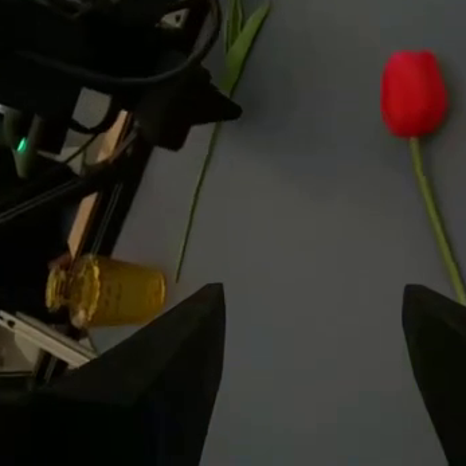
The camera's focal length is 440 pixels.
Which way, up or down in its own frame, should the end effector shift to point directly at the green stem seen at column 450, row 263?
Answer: Down
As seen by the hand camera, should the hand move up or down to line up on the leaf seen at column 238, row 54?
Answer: Up
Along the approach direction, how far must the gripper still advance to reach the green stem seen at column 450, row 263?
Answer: 4.0 inches
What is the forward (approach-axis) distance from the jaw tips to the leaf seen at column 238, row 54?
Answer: 13.5 inches
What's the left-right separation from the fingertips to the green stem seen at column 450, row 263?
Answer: 3.0 inches right
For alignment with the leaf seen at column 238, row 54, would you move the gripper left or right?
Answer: Left
